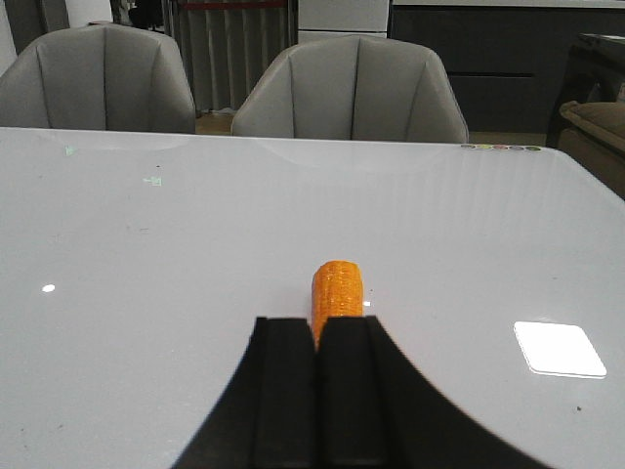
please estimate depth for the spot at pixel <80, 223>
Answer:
The spot at pixel <80, 223> has a depth from the camera of 57.0 centimetres.
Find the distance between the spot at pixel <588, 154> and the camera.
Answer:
The camera sees the spot at pixel <588, 154> at a depth of 143.7 centimetres.
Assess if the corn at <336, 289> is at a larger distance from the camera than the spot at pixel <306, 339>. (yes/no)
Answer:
Yes.
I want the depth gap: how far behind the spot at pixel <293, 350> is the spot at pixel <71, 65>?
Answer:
Compared with the spot at pixel <293, 350>, the spot at pixel <71, 65> is farther from the lens by 106.5 centimetres.
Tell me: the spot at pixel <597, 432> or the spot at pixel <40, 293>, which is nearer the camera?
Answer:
Depth-wise, of the spot at pixel <597, 432> and the spot at pixel <40, 293>, the nearer is the spot at pixel <597, 432>.
